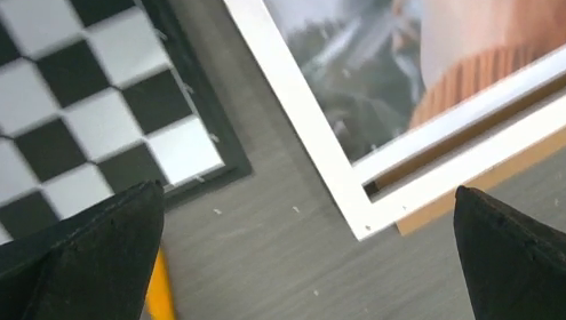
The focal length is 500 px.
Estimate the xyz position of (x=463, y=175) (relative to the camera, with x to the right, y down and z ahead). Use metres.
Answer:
(0.128, 0.011, 0.341)

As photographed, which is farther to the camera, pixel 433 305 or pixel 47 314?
pixel 433 305

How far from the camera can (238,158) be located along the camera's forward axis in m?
0.325

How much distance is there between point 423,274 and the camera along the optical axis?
0.395 meters

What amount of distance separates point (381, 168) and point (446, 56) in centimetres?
9.0

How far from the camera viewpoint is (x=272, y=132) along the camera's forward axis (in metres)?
0.344

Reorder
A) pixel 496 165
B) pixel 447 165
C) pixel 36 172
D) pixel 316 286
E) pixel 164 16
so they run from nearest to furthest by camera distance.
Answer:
pixel 164 16 < pixel 36 172 < pixel 447 165 < pixel 496 165 < pixel 316 286

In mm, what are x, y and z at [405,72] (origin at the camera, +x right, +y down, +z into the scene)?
(84, -60, 332)

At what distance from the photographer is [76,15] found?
11.29 inches

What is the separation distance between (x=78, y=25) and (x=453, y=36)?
23.8 centimetres

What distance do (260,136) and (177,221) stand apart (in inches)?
3.33

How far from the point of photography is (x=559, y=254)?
86mm

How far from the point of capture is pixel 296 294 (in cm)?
38.9

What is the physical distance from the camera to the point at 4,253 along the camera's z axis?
0.303 feet

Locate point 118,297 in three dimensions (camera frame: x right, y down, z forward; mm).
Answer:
(-38, 32, 119)

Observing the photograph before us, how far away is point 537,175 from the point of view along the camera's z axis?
1.232 ft

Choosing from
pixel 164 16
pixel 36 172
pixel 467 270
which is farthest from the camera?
pixel 36 172

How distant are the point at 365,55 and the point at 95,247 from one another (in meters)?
0.254

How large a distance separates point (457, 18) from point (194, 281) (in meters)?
0.266

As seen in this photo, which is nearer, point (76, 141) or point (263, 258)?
point (76, 141)

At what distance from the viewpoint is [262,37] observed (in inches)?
11.73

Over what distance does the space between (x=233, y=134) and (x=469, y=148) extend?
0.537ft

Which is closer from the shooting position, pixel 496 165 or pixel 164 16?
pixel 164 16
